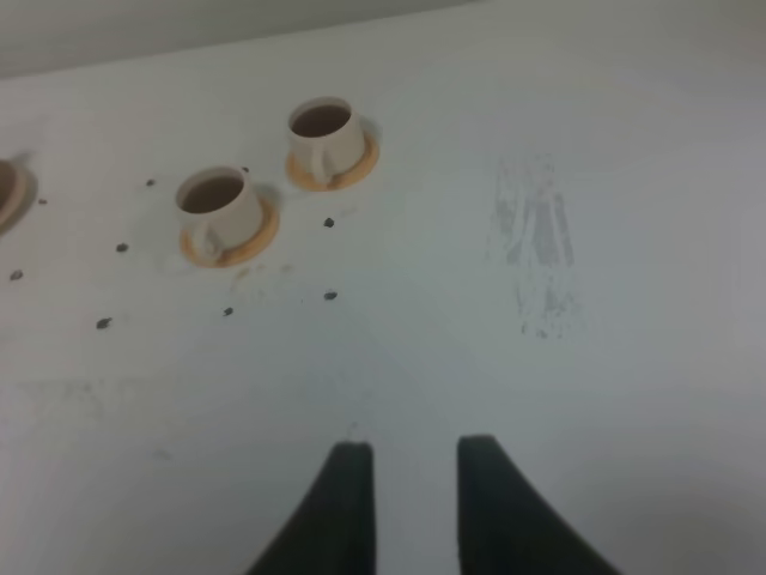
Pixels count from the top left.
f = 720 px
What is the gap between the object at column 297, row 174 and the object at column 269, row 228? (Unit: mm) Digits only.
28
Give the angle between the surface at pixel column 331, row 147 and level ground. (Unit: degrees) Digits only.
88
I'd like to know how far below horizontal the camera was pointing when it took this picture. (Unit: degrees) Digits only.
48
